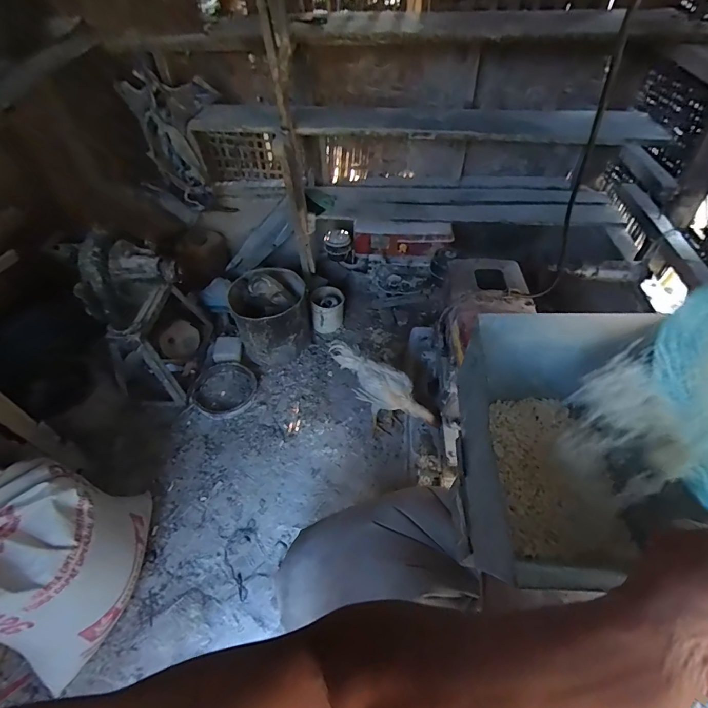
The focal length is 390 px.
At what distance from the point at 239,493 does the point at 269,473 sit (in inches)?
4.97

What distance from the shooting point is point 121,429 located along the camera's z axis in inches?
60.50

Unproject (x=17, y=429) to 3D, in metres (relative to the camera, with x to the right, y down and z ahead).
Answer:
(-0.992, 0.222, 1.149)

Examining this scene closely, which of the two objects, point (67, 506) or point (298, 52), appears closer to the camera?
point (67, 506)

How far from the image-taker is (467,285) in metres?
1.159

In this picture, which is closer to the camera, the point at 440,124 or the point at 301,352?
the point at 440,124

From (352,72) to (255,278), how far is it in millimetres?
879

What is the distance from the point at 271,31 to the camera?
3.397ft

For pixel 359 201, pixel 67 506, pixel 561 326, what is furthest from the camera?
pixel 359 201

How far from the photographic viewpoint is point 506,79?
1511 millimetres

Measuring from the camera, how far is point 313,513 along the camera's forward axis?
1402 mm

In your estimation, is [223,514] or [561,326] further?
[223,514]

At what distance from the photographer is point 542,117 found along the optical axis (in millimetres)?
1631

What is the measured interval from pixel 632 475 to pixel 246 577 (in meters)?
1.272

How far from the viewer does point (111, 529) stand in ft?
3.752

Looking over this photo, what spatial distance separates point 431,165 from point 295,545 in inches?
65.58

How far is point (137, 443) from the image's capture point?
5.228 feet

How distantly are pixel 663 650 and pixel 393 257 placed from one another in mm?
1752

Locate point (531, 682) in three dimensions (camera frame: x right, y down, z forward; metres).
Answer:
(0.099, 0.183, 0.217)

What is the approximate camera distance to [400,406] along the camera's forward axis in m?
1.393

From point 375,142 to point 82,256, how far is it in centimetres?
126.7

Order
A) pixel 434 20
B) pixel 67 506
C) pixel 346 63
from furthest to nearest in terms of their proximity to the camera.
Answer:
pixel 346 63
pixel 434 20
pixel 67 506

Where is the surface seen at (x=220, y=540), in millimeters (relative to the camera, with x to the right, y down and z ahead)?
(-462, 644, 1346)
